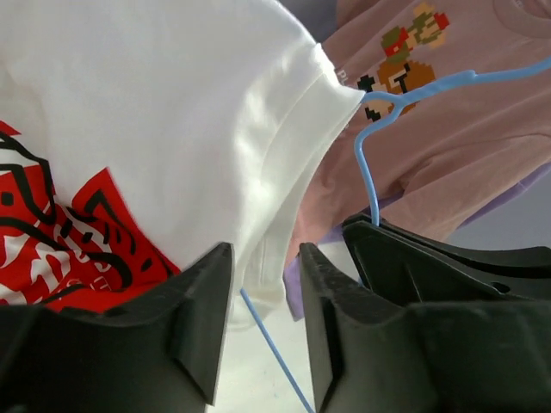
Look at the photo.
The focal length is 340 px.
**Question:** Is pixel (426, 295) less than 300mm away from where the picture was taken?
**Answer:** yes

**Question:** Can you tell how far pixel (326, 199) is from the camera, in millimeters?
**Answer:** approximately 548mm

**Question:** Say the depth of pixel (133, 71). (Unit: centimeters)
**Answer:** approximately 19.6cm

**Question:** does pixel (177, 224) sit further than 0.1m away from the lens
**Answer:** yes

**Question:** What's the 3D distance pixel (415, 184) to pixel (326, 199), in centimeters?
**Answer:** approximately 13.8cm

